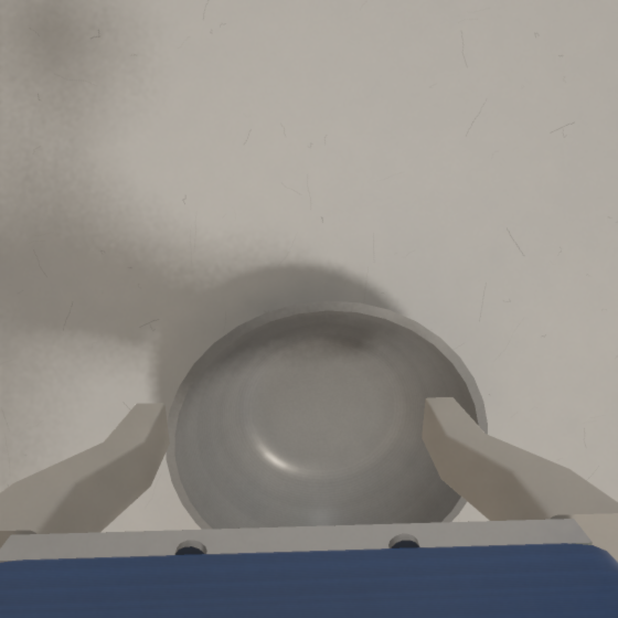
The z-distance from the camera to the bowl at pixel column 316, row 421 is 17.1 cm.
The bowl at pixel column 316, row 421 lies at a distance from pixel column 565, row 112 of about 13.9 cm.
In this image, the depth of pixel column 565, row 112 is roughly 14.2 cm.
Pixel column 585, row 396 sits 17.6 cm from the camera.
